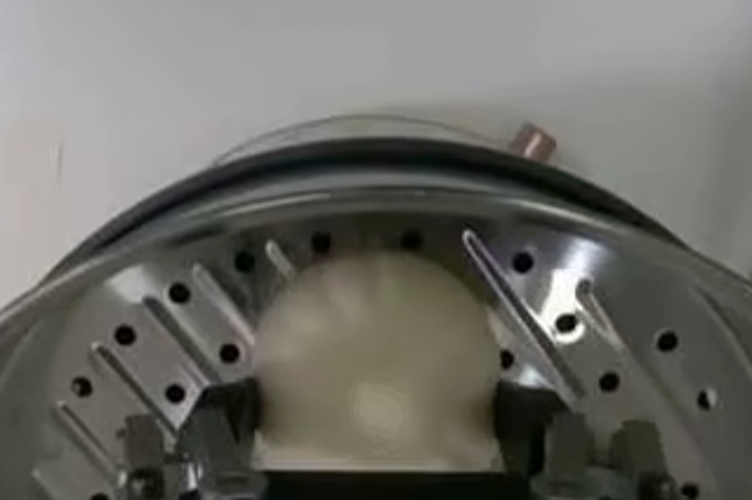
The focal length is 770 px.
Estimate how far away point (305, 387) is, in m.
0.228
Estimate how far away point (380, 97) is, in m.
0.374
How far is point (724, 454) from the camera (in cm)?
25.5
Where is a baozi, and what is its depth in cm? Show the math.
Position in the image: (373, 357)
Edges: (253, 360), (498, 360)
Size in pixels = 498 - 253 = 245 px
Real size ≈ 7.4 cm
Depth = focal length * real size / size in pixels = 770 * 7.4 / 245 = 23.3 cm
